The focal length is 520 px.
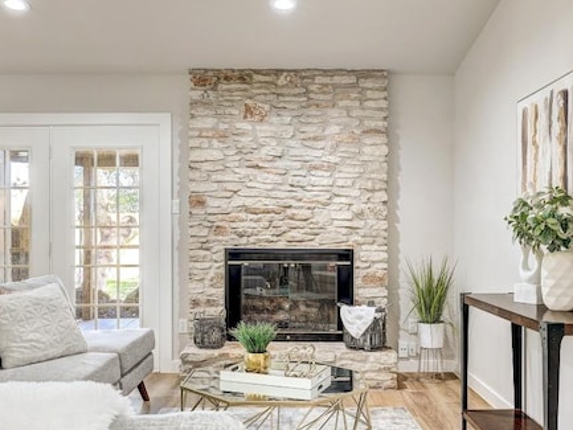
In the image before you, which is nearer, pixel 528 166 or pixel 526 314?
pixel 526 314

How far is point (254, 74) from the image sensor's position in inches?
177

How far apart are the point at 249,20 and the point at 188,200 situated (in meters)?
1.54

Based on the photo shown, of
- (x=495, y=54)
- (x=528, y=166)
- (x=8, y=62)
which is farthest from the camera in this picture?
(x=8, y=62)

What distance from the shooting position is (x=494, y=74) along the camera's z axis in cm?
364

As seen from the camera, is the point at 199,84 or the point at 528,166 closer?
the point at 528,166

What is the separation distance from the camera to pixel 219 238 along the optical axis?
443 cm

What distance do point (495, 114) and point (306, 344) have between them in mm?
2235

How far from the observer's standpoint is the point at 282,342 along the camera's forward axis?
4.28m

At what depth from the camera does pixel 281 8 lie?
369cm

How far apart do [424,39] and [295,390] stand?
296cm

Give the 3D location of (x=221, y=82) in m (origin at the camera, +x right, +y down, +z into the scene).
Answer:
(-0.55, -1.12, 4.52)

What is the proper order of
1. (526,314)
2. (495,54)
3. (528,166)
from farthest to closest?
(495,54)
(528,166)
(526,314)

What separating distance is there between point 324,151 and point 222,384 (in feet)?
8.39

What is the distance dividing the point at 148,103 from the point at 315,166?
156 centimetres

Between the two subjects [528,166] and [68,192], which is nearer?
[528,166]

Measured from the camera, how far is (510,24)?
3.38 m

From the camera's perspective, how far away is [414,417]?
10.8 ft

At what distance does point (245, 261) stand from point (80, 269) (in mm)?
1460

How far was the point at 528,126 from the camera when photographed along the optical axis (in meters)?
2.97

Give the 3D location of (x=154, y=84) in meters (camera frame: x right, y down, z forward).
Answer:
(-1.15, -1.14, 4.65)

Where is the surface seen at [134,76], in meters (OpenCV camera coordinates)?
(-1.33, -1.21, 4.66)

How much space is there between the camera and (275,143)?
4.47 meters
